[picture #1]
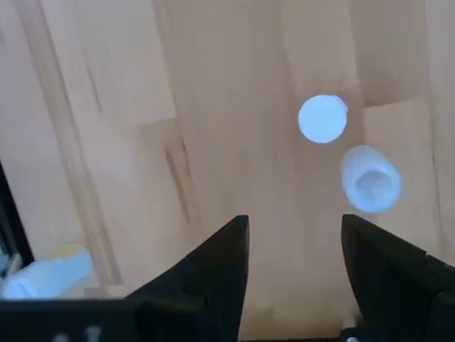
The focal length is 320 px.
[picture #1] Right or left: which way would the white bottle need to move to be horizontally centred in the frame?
left

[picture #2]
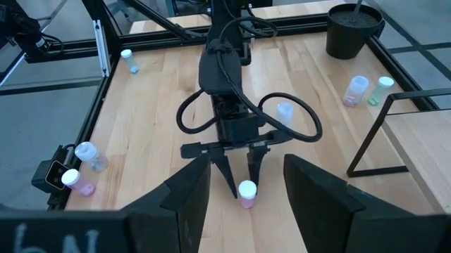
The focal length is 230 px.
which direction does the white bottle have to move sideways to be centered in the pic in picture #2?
left

